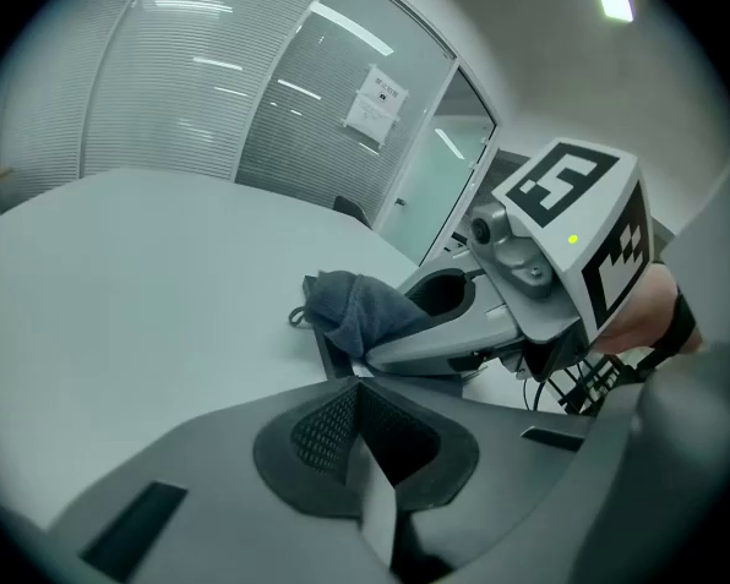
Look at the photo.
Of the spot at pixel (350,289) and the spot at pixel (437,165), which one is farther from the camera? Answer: The spot at pixel (437,165) is further.
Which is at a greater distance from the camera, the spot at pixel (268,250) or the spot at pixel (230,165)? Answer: the spot at pixel (230,165)
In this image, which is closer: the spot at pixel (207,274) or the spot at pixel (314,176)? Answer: The spot at pixel (207,274) is nearer.
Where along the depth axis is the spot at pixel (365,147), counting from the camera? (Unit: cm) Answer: Roughly 113.0 cm.
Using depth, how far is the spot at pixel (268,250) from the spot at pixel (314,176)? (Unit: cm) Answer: 115.5 cm
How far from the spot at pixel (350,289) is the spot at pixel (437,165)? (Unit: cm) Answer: Just about 274.2 cm.
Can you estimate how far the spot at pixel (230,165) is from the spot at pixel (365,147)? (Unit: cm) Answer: It comes to 90.3 cm.
